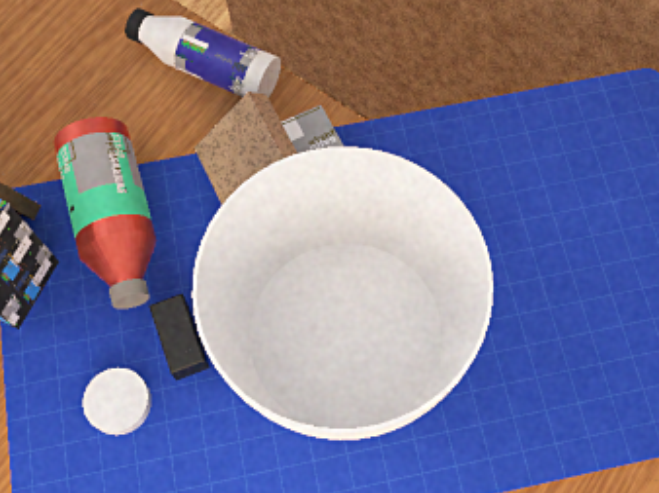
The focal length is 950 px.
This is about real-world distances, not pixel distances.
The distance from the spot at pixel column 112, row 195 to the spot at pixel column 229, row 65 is 0.162 m.
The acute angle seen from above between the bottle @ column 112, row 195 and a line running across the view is 73°.
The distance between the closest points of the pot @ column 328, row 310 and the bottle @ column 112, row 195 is 0.069 m.
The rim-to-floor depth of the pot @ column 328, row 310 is 0.137 m.
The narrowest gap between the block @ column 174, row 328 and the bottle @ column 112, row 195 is 0.006 m.
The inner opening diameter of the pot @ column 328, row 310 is 0.205 m.
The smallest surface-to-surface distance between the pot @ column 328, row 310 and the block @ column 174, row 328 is 0.025 m.
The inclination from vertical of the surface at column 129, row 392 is 90°.
